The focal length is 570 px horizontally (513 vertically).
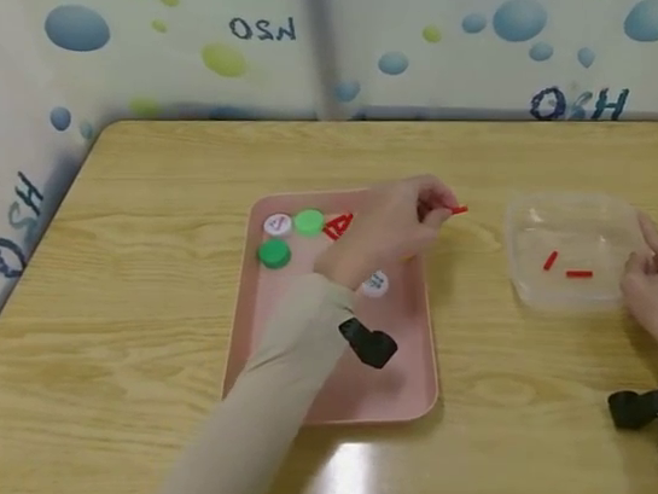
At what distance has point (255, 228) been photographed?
0.639 m

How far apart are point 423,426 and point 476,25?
1.553 ft

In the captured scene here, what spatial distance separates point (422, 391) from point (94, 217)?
0.437 metres

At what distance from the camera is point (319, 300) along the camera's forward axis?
0.457 metres

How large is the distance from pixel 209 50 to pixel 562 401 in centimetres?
57.5

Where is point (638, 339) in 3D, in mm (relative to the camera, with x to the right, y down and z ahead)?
(295, 98, 539)

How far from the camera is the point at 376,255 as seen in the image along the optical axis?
1.576 feet

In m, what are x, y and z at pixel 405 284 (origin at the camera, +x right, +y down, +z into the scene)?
(0.082, 0.042, 0.607)

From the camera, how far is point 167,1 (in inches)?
24.75

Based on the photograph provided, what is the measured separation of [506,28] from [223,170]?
0.395m

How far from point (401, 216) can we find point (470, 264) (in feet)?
0.509

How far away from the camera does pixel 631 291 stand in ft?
1.617

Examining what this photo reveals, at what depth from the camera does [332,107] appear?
29.50 inches

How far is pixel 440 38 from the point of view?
0.645 metres

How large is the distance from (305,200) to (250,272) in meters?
0.110

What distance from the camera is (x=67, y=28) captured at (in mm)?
659

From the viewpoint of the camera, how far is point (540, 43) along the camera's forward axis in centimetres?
62.4

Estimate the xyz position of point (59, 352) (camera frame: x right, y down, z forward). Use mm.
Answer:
(-261, 111, 612)
